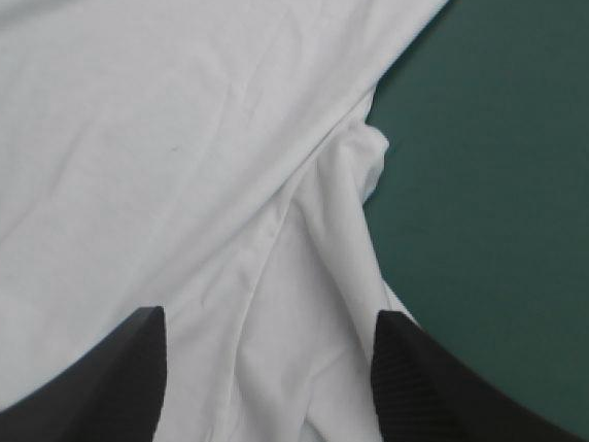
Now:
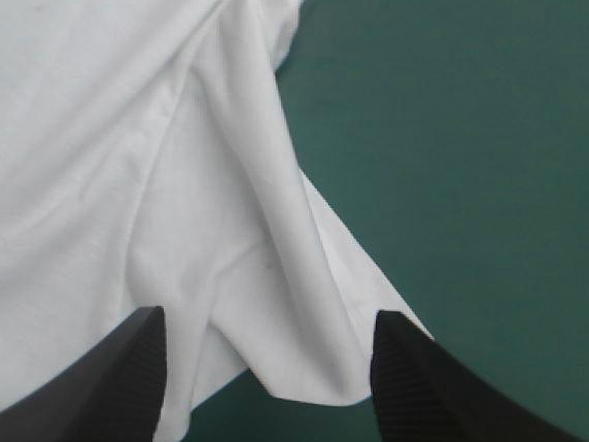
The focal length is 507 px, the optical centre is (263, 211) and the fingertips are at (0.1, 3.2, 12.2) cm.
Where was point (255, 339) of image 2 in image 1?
[347, 439]
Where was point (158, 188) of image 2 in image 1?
[264, 296]
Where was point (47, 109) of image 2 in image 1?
[178, 228]
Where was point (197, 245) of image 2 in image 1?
[296, 348]
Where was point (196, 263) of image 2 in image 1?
[295, 364]
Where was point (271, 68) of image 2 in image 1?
[360, 203]
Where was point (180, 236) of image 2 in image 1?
[282, 339]
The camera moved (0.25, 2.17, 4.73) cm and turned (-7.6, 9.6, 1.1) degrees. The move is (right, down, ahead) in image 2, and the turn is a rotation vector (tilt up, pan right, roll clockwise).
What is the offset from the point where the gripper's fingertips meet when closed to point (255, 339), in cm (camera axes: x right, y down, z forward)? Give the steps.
In image 1: (347, 439)
Lens distortion: small, but the point shifts too little to triangulate reliably
Depth ≈ 23.7 cm
Right of the camera = (x - centre x) * depth / focal length = (255 - 263) * 23.7 / 507 = -0.4 cm
Down from the camera = (y - centre y) * depth / focal length = (339 - 211) * 23.7 / 507 = 6.0 cm
From the fingertips = (right, down, depth) - fingertips = (-0.4, 6.0, 23.7) - (0.1, 3.2, 12.2) = (-0.5, 2.8, 11.5) cm
Between the fingers? no
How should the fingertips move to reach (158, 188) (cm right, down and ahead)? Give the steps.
In image 1: (264, 296)
Lens distortion: small
With the camera's turn undone = (264, 296) rotated by (7.6, -9.6, -1.1) degrees = (180, 229)
Shift in y = 229 - 188 = 41 px
Pixels from centre = 229 - 211 = 18 px
Depth = (focal length * move down - pixels from centre * move ahead) / shift = (507 * 2.17 - 18 * 4.73) / 41 = (1100.19 - 85.14) / 41 = 1015.05 / 41 = 24.8 cm
Right of the camera = (x - centre x) * depth / focal length = (158 - 263) * 24.8 / 507 = -5.1 cm
Down from the camera = (y - centre y) * depth / focal length = (188 - 211) * 24.8 / 507 = -1.1 cm
From the fingertips = (right, down, depth) - fingertips = (-5.1, -1.1, 24.8) - (0.1, 3.2, 12.2) = (-5.2, -4.3, 12.6) cm
Between the fingers? no
